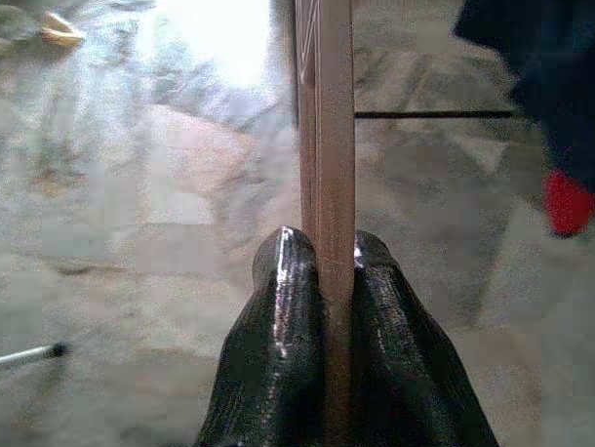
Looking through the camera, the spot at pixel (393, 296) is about 6.6 cm away.
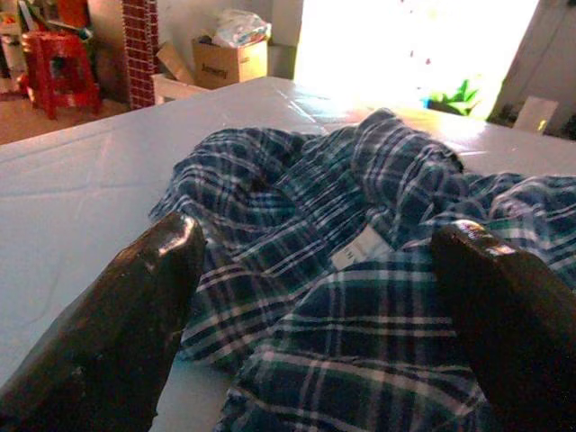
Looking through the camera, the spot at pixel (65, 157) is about 28.2 cm away.
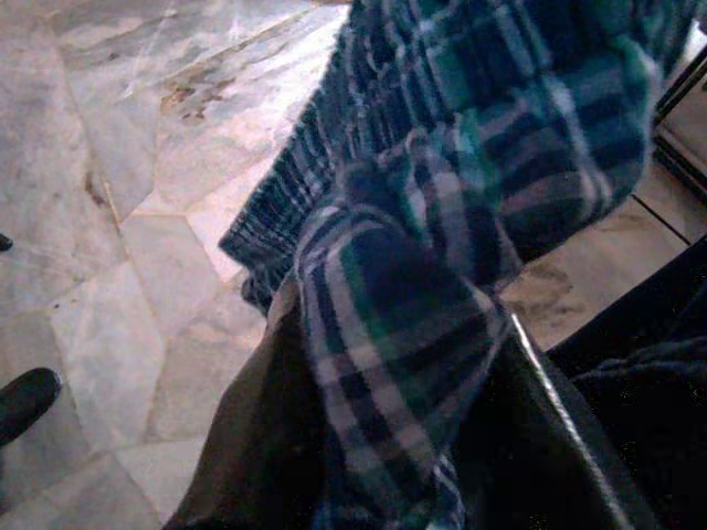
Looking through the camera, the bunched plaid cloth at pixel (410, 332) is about 5.8 cm away.
